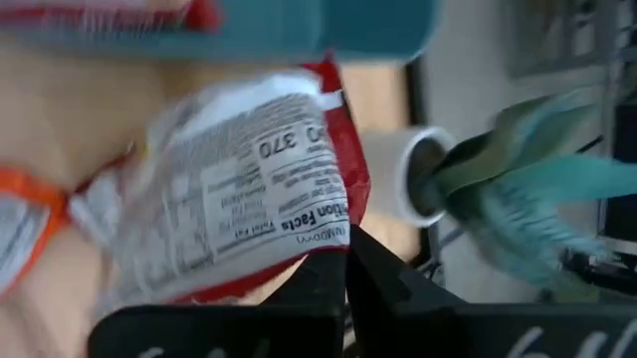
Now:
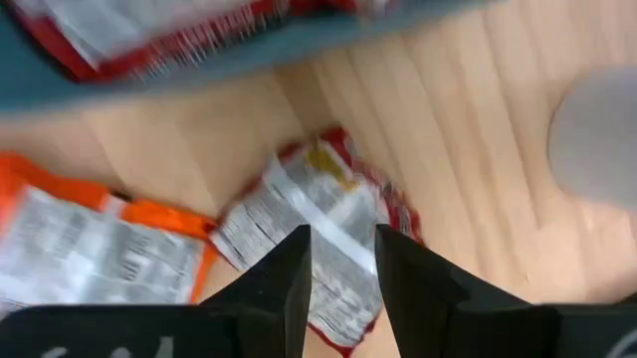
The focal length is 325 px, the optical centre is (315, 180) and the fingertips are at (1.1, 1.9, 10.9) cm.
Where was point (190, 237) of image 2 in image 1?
[38, 201]
